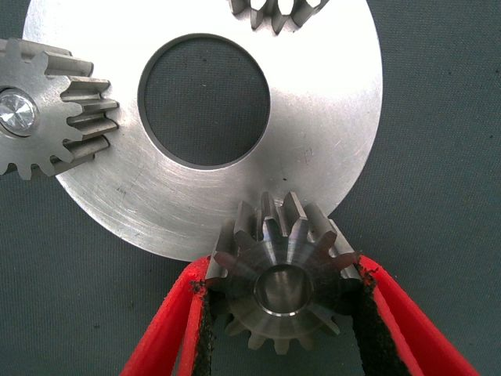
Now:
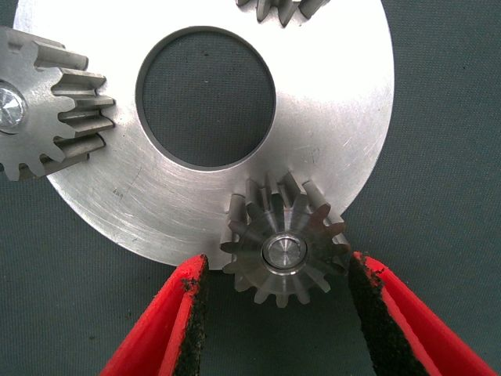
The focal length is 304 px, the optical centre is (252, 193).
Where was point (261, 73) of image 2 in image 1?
[256, 77]
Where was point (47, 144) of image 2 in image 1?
[57, 146]
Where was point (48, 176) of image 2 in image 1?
[57, 175]
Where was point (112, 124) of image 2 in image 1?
[116, 126]
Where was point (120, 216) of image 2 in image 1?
[124, 212]
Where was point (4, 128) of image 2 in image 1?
[17, 131]
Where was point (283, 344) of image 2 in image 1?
hidden
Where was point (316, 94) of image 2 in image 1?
[308, 98]
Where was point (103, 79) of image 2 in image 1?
[108, 83]
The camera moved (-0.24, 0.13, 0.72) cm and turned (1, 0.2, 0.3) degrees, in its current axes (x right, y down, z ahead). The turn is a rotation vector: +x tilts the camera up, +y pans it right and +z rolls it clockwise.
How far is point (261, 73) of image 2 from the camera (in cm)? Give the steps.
In image 1: (256, 77)
Lens distortion: small
Corrected for the turn = (256, 77) rotated by (-1, -0.2, -0.3) degrees = (254, 83)
Shift in y = 83 - 73 = 10 px
Pixels from centre = 83 - 193 = -110 px
Depth = (focal length * move down - pixels from centre * move ahead) / shift = (304 * 0.13 - (-110) * 0.72) / 10 = (39.52 - (-79.2)) / 10 = 118.72 / 10 = 11.9 cm
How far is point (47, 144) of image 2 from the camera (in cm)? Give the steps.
In image 1: (57, 146)
Lens distortion: small
Corrected for the turn = (57, 146) rotated by (-1, -0.2, -0.3) degrees = (56, 152)
Shift in x = 56 - 47 = 9 px, too small to triangulate
Depth by eye ~ 8.9 cm
